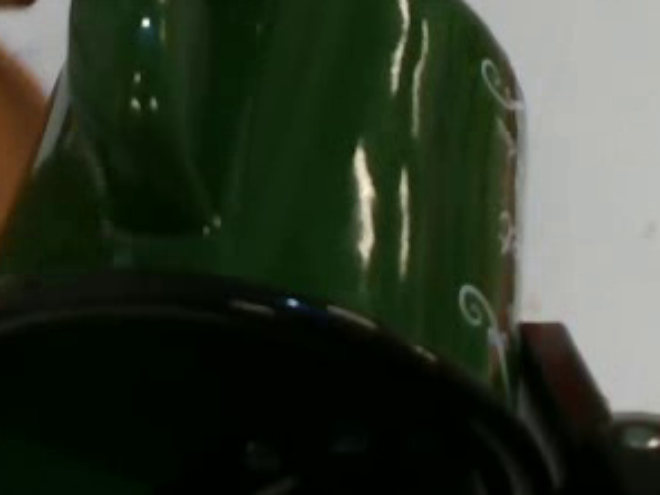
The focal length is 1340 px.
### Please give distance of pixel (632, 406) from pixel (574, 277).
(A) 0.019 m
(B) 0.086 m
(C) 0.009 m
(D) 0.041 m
D

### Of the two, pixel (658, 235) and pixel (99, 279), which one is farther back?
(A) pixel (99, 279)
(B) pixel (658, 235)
B

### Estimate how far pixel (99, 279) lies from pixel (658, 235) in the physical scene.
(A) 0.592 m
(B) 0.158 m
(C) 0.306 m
C

